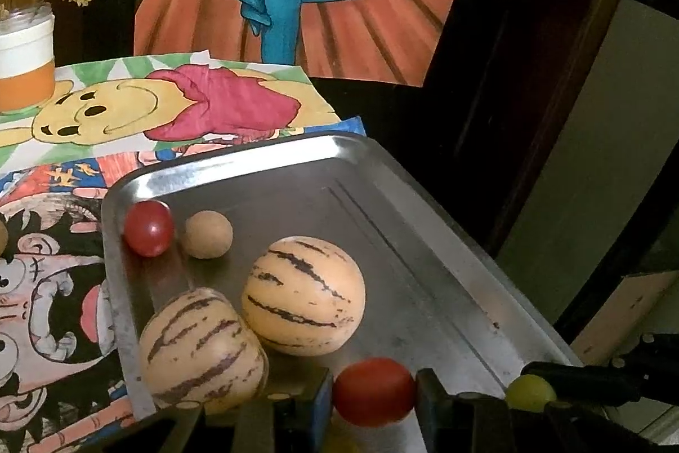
Seen through the back of a slide of this image, which side holds the steel tray near (442, 308), left or right?
Answer: left
After the wrist spins the camera 360 degrees about its viewing axis, where does the steel tray near (442, 308) appear, left or right?
Answer: right
